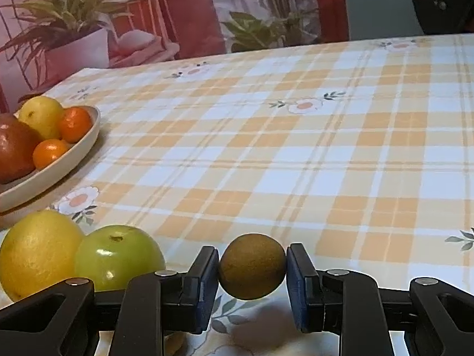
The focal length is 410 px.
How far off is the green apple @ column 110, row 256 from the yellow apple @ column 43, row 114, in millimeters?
Best guess: 293 millimetres.
